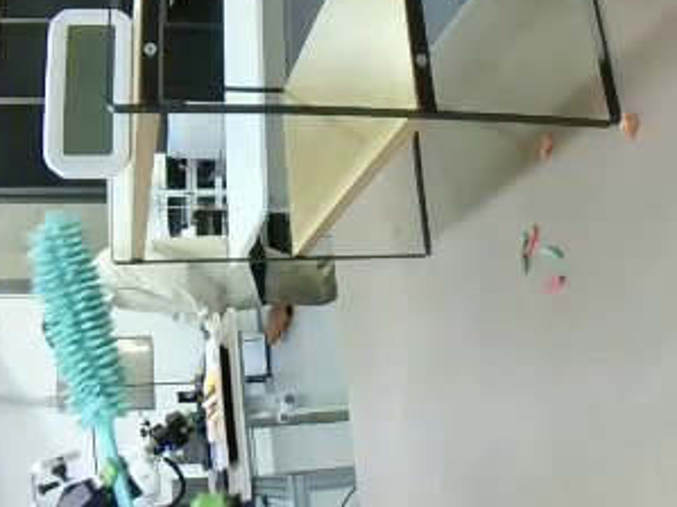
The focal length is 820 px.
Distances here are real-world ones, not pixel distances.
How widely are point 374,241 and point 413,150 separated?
187 mm

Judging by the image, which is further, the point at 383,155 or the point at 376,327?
the point at 376,327

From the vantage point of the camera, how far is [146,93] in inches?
19.00

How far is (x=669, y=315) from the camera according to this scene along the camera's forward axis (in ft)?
1.707

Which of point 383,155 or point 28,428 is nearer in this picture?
point 383,155

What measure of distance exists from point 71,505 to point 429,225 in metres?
0.628

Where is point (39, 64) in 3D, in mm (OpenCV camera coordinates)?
(-2516, -1541, 6366)

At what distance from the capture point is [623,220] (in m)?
0.570

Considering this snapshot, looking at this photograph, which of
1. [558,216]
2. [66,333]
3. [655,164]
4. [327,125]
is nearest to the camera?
[655,164]

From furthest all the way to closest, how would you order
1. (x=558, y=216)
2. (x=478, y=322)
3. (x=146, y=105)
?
(x=478, y=322)
(x=558, y=216)
(x=146, y=105)

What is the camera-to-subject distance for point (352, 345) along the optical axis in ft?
4.132

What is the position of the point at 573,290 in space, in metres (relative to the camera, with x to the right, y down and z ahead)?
(0.190, 0.031, 0.640)

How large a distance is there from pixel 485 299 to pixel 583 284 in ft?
0.604

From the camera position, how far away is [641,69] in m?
0.541

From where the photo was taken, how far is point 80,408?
39.23 inches

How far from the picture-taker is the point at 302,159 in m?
0.840

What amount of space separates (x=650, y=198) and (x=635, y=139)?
0.156ft

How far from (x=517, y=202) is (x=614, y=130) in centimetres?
16.6

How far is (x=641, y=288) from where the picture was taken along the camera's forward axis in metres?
0.552

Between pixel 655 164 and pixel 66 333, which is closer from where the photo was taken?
pixel 655 164

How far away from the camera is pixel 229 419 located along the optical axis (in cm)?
242.1

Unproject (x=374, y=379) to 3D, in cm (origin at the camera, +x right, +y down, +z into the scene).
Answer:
(5.0, 17.9, 115.0)

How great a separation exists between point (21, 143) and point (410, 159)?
237.86 inches
